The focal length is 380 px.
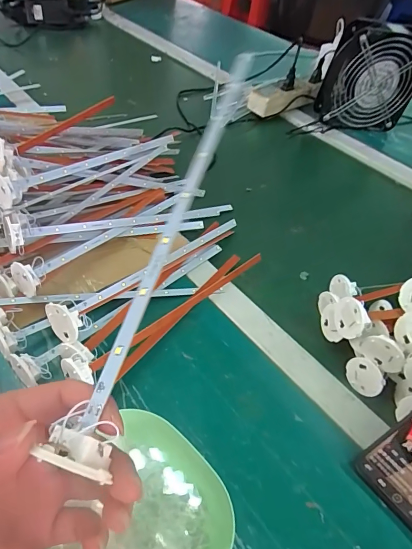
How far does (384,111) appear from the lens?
2.701 ft

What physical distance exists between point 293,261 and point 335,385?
0.608 ft

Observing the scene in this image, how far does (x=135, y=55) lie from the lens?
1.053 m

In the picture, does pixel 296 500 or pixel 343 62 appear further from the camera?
pixel 343 62

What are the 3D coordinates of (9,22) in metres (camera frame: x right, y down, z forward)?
(-0.595, -0.732, 1.155)

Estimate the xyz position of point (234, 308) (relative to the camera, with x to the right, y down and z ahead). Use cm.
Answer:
(2.7, 4.4, 43.5)

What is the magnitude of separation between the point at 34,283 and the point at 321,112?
0.671 m

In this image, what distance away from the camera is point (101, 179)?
1.622 ft

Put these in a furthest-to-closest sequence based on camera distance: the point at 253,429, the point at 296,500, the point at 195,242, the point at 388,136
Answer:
the point at 388,136 → the point at 195,242 → the point at 253,429 → the point at 296,500

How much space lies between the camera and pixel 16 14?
1.131 meters

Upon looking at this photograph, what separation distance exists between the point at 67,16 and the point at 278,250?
3.432 feet

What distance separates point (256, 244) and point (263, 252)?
0.047 ft

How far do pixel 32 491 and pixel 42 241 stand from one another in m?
0.309

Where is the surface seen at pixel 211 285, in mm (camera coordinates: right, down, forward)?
(2, 19, 445)

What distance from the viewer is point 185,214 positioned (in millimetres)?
533

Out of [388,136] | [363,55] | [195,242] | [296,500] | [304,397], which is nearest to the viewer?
[296,500]

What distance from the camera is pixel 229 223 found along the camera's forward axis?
54.5cm

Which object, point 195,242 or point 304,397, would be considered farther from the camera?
point 195,242

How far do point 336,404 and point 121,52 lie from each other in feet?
3.539

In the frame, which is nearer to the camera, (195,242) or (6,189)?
(6,189)

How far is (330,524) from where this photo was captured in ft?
0.940

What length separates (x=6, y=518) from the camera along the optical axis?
0.165m

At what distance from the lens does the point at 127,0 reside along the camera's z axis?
1431 millimetres
